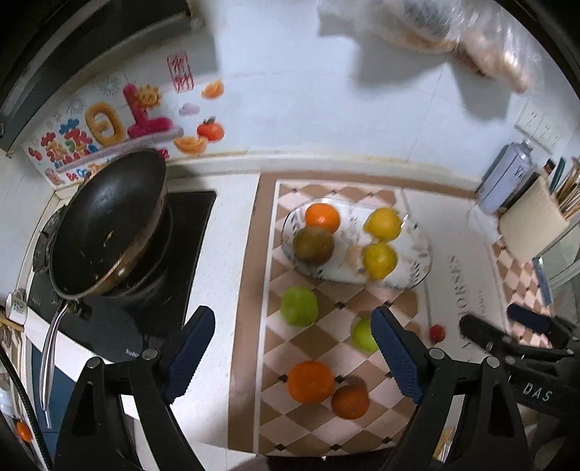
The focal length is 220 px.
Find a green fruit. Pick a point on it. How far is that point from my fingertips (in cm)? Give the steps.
Where the fingertips would meet: at (291, 303), depth ≈ 13.1 cm
Green fruit: at (299, 308), depth ≈ 30.0 cm
Forward = object depth − fingertip depth = 30.0 − 13.1 = 16.9 cm
Right of the fingertips ≈ 1.1 cm
Down from the fingertips ≈ 5.1 cm
Distance = √(forward² + right² + down²) = √(16.9² + 1.1² + 5.1²) = 17.7 cm
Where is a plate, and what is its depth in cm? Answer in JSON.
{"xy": [411, 246], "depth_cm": 38.5}
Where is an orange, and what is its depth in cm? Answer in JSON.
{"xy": [311, 380], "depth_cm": 25.1}
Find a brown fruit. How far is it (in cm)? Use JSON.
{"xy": [351, 403], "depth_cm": 23.3}
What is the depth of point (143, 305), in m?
0.338
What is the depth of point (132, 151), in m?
0.342
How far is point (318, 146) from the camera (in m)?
0.447
